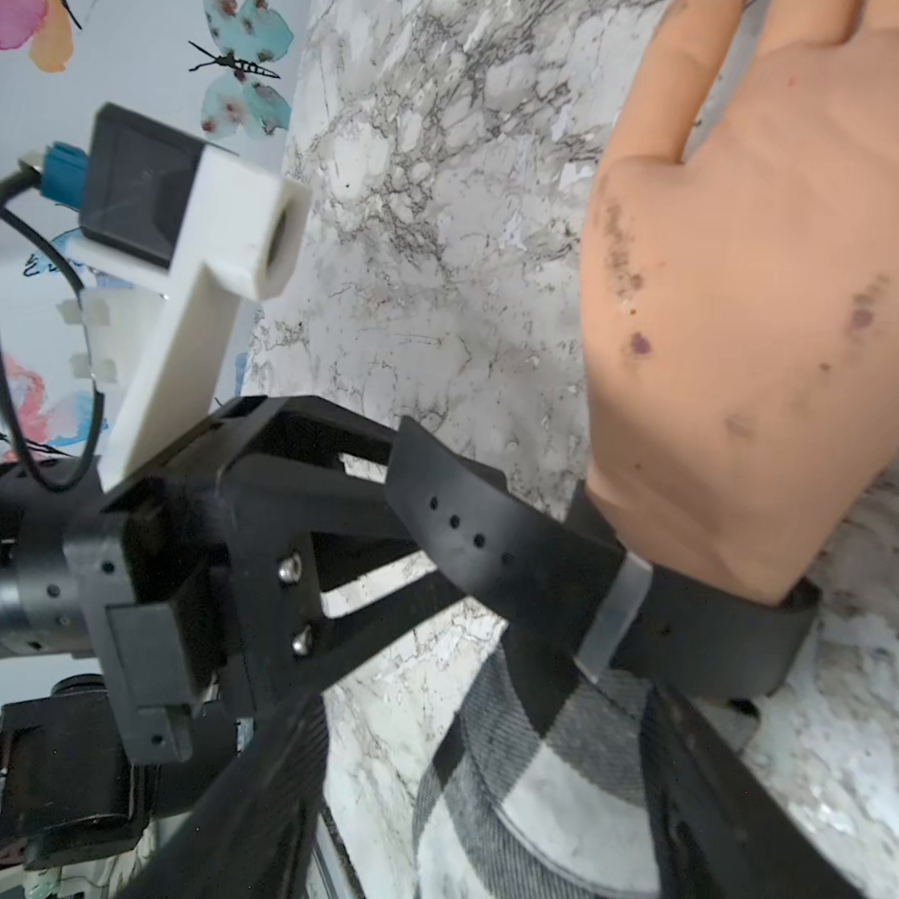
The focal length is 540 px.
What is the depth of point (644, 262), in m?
0.118
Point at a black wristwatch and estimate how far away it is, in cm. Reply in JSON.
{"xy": [627, 615], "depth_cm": 10.3}
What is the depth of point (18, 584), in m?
0.138
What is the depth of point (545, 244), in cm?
21.3
